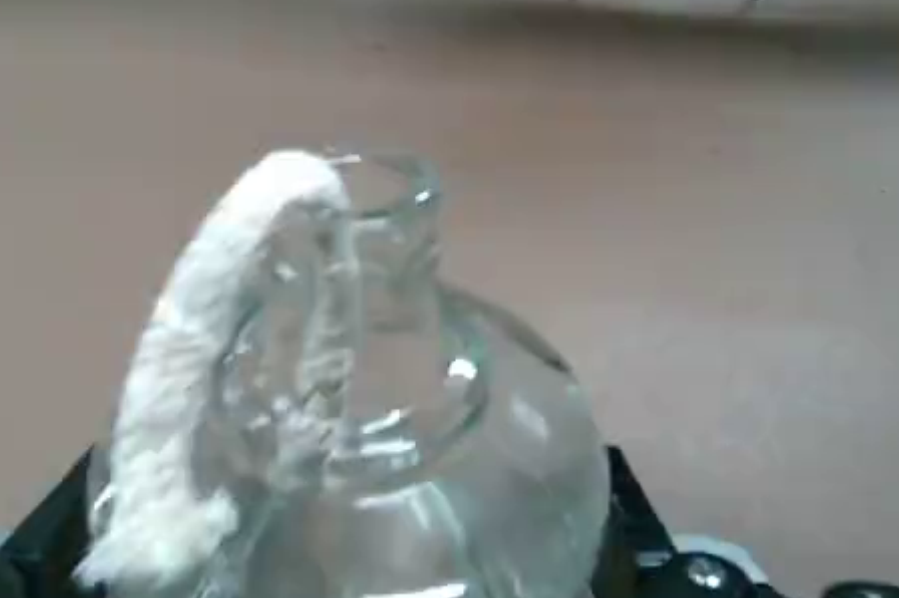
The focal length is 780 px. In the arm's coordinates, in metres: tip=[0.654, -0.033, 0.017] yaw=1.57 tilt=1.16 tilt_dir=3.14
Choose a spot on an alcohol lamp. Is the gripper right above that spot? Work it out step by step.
Alcohol lamp: pixel (358, 474)
Going straight down, the gripper lands at: (364, 509)
Gap right in the picture ≈ 0.002 m
Gap up in the picture ≈ -0.034 m (measured in the arm's xy plane; from this camera angle, the point appears above the landing spot)
Picture right, in the arm's axes = (cos(yaw), sin(yaw)) = (cos(1.57), sin(1.57)) = (0.001, 1.000)
Picture up, in the arm's axes = (-sin(yaw), cos(yaw)) = (-1.000, 0.001)
Move = gap right * picture right + gap up * picture up = 0.002 * (0.001, 1.000) + (-0.034) * (-1.000, 0.001) = (0.034, 0.002) m
New position = tip + move = (0.654, -0.033) + (0.034, 0.002) = (0.688, -0.031) m
Distance to move = sqrt(0.034^2 + 0.002^2) = 0.034 m
Lined up (within 0.02 m)? 0.034 >= 0.02, so no
